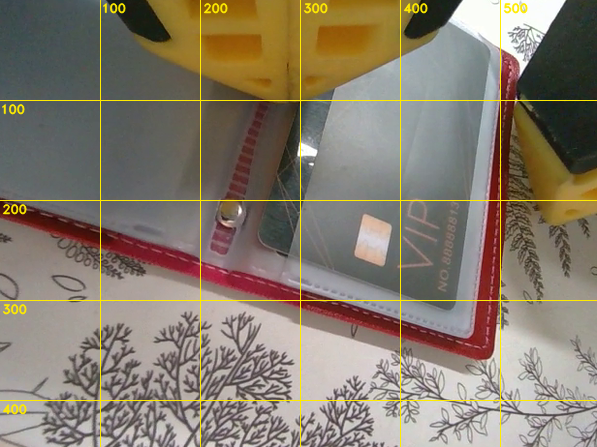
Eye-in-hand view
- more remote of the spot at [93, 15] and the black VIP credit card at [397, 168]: the black VIP credit card at [397, 168]
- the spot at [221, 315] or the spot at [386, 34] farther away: the spot at [221, 315]
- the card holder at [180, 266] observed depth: 0.080 meters
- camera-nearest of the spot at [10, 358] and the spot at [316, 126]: the spot at [10, 358]
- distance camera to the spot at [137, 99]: 0.084 meters
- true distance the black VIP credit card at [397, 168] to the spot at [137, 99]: 0.069 meters
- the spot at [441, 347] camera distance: 0.102 meters
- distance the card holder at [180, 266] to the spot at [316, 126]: 0.050 meters
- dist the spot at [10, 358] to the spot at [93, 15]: 0.074 meters
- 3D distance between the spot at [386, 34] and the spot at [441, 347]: 0.080 meters
